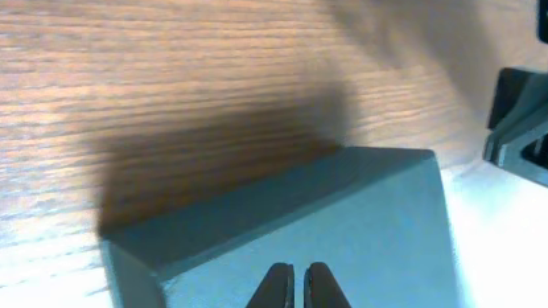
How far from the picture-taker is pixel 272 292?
78mm

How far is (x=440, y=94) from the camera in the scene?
443 millimetres

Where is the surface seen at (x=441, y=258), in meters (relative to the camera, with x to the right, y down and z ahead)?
(0.119, 0.074, 0.301)

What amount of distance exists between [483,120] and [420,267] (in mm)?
296

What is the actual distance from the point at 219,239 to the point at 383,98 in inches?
9.35

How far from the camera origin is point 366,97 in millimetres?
371

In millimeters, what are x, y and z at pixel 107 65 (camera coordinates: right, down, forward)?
(-90, -48, 236)

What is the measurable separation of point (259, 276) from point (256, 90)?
13.7 cm

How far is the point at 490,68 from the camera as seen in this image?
51.0 cm

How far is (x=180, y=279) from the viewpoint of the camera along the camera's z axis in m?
0.183

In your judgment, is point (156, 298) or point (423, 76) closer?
point (156, 298)

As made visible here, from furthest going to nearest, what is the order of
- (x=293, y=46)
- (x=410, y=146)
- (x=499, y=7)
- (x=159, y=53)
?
(x=499, y=7)
(x=410, y=146)
(x=293, y=46)
(x=159, y=53)

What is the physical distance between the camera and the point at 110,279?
0.800 feet

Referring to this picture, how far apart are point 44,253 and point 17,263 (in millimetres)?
12

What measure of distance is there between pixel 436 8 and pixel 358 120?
0.556 feet

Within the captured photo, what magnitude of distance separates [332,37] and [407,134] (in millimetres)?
131

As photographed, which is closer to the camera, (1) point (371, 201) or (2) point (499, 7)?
(1) point (371, 201)

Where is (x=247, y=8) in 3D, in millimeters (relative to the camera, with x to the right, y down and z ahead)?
(-18, -99, 289)

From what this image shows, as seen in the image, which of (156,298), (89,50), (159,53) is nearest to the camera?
(156,298)

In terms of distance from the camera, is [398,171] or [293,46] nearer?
[398,171]

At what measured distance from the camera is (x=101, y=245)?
0.240 metres

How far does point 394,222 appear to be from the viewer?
0.268 meters

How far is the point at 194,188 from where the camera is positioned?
0.274 m
